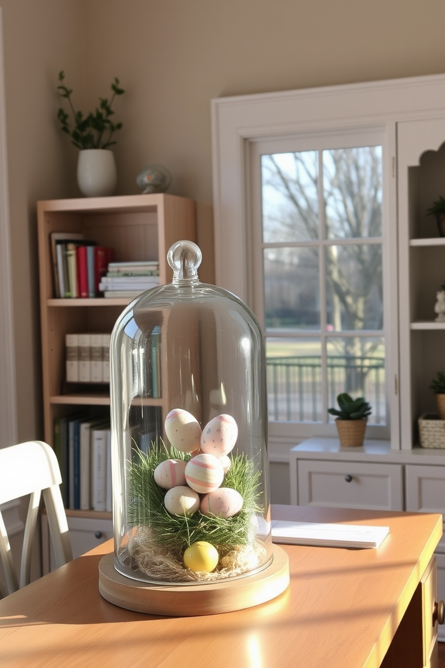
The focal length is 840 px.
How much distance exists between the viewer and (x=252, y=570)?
147 cm

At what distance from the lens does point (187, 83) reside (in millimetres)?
3713

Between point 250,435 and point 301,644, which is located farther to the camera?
point 250,435

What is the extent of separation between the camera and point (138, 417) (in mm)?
1617

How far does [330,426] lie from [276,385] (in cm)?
30

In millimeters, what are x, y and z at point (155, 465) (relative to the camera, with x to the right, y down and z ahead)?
(-122, 237, 1508)

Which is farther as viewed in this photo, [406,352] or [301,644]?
[406,352]

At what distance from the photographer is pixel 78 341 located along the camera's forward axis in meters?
3.53

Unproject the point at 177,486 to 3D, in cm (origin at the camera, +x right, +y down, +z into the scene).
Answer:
(-8, 26, 144)

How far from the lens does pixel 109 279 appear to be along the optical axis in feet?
11.3

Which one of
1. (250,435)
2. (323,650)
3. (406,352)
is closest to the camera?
(323,650)

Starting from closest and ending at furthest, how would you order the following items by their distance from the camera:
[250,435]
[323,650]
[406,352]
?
1. [323,650]
2. [250,435]
3. [406,352]

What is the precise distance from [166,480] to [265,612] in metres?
0.28

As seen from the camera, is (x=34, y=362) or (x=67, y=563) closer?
(x=67, y=563)

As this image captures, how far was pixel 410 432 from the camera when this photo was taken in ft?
10.7

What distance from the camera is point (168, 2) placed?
3728mm

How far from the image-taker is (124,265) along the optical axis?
3.43 m

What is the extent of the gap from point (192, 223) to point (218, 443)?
2271mm

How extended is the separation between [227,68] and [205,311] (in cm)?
228

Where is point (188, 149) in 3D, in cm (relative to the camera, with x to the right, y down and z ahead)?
(-15, -81, 371)

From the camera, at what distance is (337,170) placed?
3.53 meters

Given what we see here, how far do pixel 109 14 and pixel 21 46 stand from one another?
594 mm

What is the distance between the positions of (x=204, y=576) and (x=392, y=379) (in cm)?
206
